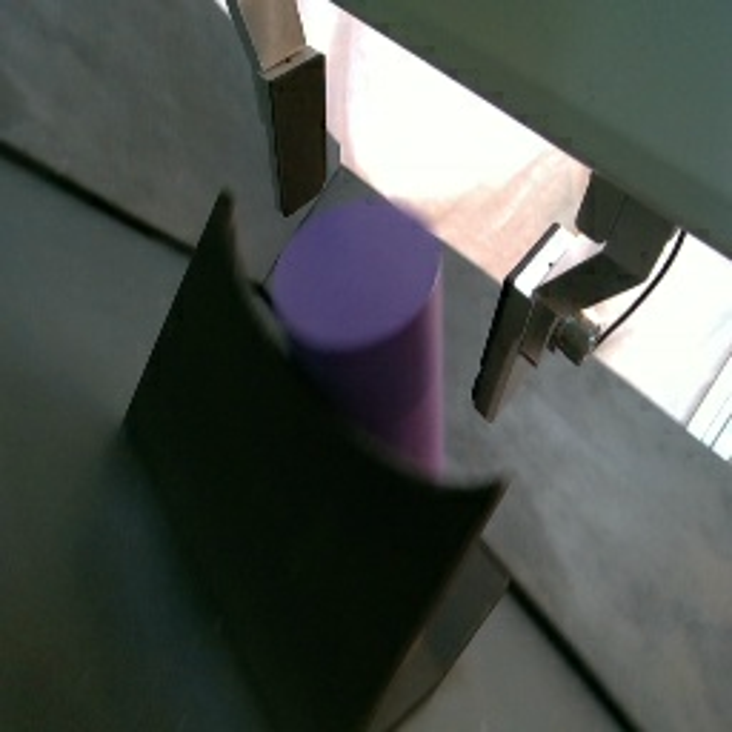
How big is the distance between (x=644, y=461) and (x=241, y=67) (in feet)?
1.529

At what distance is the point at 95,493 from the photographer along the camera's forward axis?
0.134m

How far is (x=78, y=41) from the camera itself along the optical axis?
32.0 cm

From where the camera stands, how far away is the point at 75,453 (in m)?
0.140

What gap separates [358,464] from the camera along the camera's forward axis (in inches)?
4.40

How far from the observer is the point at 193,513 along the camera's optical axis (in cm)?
14.2

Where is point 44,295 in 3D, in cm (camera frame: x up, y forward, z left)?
(2.4, 19.6, 13.8)

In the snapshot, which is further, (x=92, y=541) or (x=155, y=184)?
(x=155, y=184)

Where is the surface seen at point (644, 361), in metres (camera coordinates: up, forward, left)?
(0.006, 0.479, -0.310)

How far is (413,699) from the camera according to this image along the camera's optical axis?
14.7 cm

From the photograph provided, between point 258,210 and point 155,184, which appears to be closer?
point 155,184

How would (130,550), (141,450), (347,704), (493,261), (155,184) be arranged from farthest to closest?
(493,261), (155,184), (141,450), (130,550), (347,704)

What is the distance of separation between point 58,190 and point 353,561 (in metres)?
0.308

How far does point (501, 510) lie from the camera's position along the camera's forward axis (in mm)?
325

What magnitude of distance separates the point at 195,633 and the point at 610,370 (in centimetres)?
39.9

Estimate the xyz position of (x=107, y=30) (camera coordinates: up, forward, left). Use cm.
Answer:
(19.5, 34.0, 19.2)

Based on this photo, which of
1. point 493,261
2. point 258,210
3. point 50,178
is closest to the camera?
point 50,178

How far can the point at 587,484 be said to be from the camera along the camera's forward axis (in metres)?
0.338

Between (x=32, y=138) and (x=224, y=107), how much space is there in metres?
0.184

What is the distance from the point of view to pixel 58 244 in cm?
24.3

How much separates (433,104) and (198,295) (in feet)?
1.933

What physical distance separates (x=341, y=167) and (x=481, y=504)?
0.560 m

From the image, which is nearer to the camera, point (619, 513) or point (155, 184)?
point (619, 513)
